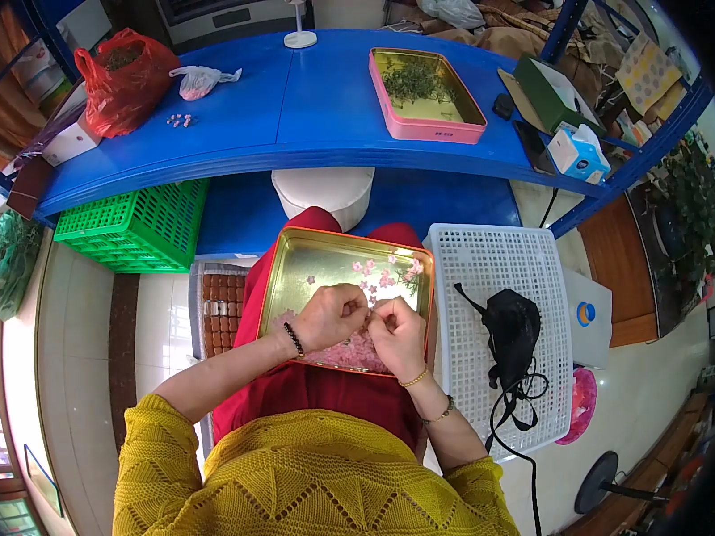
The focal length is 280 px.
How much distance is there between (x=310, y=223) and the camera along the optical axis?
48.8 centimetres

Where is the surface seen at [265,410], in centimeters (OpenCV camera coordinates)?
(-11.8, 18.8, 31.2)

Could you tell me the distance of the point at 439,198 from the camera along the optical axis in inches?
41.07

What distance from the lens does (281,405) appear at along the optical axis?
0.316 meters

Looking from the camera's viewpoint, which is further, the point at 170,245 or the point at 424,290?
the point at 170,245

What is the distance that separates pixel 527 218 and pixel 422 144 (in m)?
0.999

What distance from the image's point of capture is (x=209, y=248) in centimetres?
96.3

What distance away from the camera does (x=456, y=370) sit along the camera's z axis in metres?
0.592

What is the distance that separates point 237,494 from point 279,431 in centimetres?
12.4

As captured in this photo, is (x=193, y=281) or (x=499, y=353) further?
(x=499, y=353)

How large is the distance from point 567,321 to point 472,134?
0.621m

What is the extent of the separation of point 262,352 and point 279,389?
0.090m

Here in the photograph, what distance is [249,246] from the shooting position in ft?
3.127

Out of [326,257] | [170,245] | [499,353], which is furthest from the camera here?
[170,245]

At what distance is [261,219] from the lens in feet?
3.155

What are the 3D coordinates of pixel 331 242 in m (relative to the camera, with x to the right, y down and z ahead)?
(-0.044, -0.043, 0.459)

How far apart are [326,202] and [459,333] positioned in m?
0.504

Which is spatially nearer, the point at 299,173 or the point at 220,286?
the point at 220,286

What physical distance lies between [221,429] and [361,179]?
0.728 metres

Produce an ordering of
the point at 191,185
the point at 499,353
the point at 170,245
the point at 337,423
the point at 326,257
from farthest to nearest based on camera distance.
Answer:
the point at 191,185 → the point at 170,245 → the point at 499,353 → the point at 326,257 → the point at 337,423

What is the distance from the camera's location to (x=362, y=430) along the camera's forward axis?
0.917 feet

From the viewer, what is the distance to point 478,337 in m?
0.625

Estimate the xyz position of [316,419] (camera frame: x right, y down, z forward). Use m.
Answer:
(-0.044, 0.174, 0.278)
